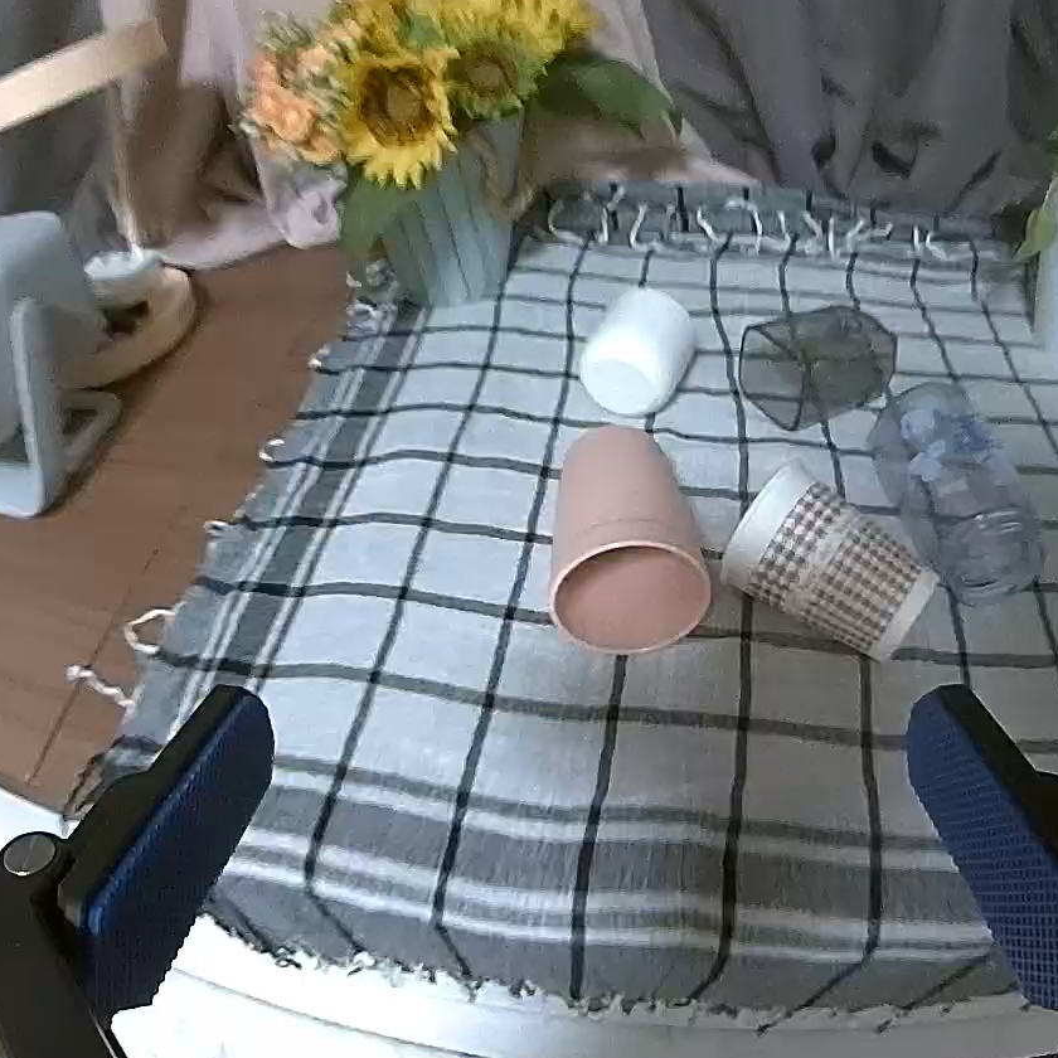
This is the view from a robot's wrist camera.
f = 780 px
[request] I'd like to know the width of the houndstooth paper cup.
[reply] around 60 mm
